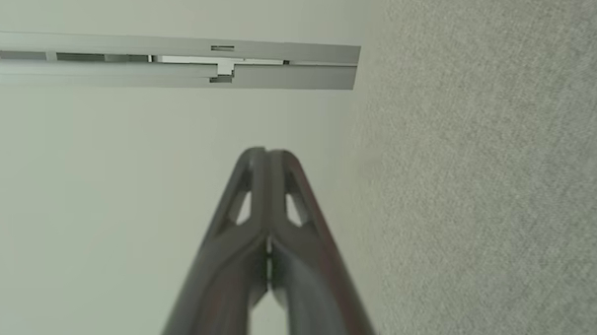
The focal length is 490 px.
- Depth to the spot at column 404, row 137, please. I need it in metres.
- 0.309 m.
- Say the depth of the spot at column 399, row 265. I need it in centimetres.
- 32.4 cm.
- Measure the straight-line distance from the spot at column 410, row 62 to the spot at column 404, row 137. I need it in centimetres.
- 4.6 cm.
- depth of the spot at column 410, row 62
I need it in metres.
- 0.298 m.
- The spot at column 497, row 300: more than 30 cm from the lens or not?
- No.
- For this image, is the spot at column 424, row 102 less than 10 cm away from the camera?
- No.
